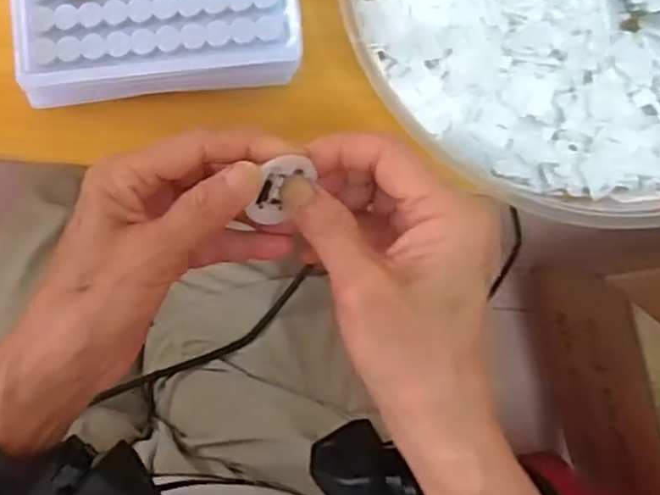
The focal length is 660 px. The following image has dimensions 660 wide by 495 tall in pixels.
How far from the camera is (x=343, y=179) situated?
0.966 feet

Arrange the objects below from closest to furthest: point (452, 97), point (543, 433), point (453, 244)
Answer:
point (453, 244)
point (452, 97)
point (543, 433)

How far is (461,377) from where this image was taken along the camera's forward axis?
26.0 centimetres

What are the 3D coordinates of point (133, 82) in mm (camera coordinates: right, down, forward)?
(-90, -76, 290)

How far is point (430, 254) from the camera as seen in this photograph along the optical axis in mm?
256

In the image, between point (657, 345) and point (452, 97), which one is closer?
point (452, 97)

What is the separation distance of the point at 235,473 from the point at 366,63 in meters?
0.252

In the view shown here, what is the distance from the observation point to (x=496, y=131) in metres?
0.336

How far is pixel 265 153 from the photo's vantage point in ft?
0.869

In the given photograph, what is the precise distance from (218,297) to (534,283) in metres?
0.519

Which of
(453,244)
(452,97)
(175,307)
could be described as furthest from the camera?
(175,307)

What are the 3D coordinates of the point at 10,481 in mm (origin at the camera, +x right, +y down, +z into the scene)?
(-125, 92, 252)

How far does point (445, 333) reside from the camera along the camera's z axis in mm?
255

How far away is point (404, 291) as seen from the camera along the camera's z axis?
252mm

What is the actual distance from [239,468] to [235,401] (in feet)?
0.124

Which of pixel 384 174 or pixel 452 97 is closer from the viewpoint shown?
pixel 384 174

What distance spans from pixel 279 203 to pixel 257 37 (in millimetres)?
79

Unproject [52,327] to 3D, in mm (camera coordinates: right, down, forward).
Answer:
(-98, 29, 226)

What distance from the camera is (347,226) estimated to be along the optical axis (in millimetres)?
267

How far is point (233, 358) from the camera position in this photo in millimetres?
437

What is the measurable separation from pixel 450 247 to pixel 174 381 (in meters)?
0.256

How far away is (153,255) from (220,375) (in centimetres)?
20.8

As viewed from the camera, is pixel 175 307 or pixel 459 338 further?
pixel 175 307
